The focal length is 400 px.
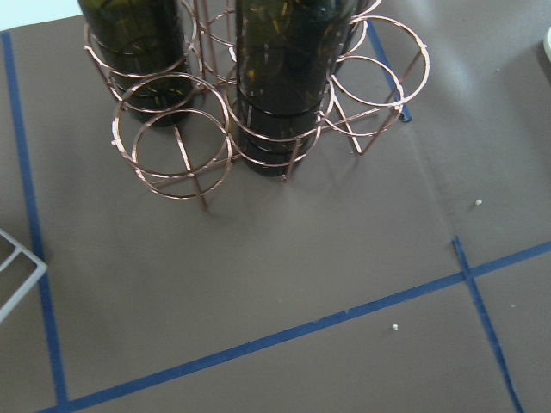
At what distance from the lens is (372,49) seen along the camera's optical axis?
470 mm

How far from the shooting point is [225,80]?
42.4 centimetres

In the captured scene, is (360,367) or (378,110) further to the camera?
(378,110)

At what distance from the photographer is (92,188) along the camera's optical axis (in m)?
0.400

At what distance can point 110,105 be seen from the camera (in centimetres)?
42.3

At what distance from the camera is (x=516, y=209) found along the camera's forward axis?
1.426ft

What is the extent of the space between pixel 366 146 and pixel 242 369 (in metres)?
0.262

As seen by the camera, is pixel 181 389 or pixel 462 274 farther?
pixel 462 274

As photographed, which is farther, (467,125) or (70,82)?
(467,125)

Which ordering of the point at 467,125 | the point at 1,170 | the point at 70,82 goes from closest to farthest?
the point at 1,170 → the point at 70,82 → the point at 467,125

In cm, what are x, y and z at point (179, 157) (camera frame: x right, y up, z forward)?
(-10.0, 5.4, 41.6)

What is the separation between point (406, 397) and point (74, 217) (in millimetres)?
363

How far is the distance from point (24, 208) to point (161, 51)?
208mm

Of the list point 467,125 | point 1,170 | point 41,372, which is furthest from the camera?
point 467,125

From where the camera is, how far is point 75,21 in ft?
1.455

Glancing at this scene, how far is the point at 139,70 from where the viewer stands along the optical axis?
1.107ft

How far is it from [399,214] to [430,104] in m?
0.139

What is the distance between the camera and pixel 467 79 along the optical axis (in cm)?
47.0

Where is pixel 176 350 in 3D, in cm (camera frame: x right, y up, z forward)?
(-9.1, -13.1, 37.0)

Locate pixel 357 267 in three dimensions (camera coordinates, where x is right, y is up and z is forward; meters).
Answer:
(0.082, -0.059, 0.404)

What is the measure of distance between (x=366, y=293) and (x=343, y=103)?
20.9cm

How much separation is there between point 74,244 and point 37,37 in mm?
237

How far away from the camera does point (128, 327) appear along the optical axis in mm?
371
